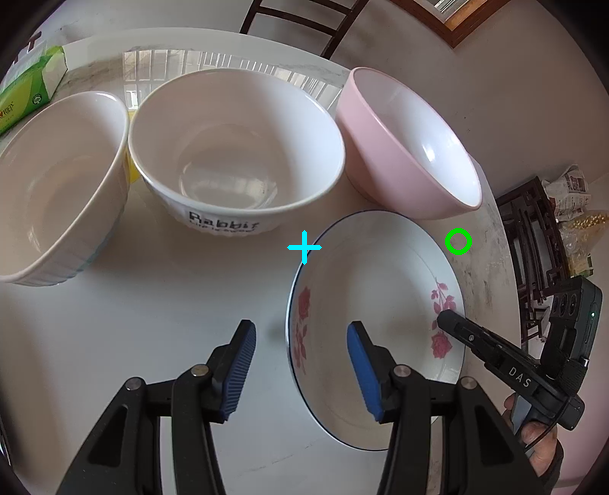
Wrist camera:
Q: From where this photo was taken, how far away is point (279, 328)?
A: 14.0cm.
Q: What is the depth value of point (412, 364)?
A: 17.1cm.
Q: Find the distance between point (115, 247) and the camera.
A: 11.2cm.
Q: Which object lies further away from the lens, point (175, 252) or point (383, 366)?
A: Point (175, 252).
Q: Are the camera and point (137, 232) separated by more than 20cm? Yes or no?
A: No.
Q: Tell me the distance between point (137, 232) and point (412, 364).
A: 23.1cm.
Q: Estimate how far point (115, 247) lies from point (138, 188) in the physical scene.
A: 4.5cm.
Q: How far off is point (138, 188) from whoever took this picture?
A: 12.7cm.
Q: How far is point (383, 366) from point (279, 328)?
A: 7.5cm.
